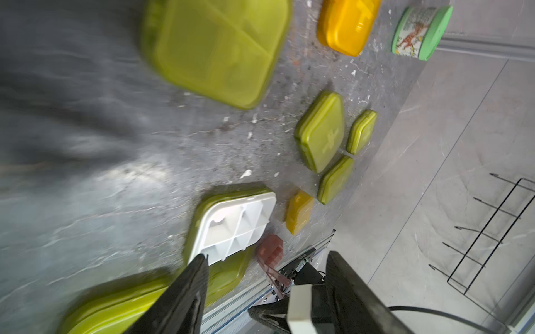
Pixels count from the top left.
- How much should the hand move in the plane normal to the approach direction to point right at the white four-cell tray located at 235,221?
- left 28 mm and down 33 mm
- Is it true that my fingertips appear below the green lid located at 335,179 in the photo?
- yes
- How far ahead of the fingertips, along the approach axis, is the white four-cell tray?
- 62 mm
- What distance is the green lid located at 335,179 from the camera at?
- 340 mm
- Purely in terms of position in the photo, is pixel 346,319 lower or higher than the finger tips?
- lower
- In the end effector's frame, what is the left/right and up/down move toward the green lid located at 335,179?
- right 125 mm and down 95 mm
